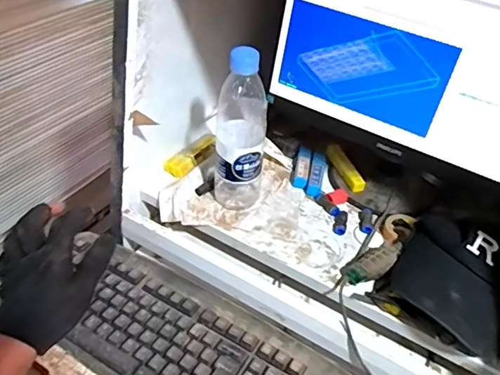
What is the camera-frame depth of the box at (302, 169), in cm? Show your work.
Edges: (304, 146), (297, 188)
True size across the view ≈ 6.7 cm
Apparent size = sqrt((304 - 297)^2 + (188 - 146)^2) = 43 px
Focal length ≈ 480 px
Depth = focal length * true size / apparent size = 480 * 6.7 / 43 = 74.8 cm
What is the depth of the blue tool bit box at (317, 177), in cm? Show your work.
Edges: (321, 152), (311, 197)
True size across the view ≈ 7.1 cm
Apparent size = sqrt((321 - 311)^2 + (197 - 152)^2) = 46 px
Depth = focal length * true size / apparent size = 480 * 7.1 / 46 = 74.1 cm
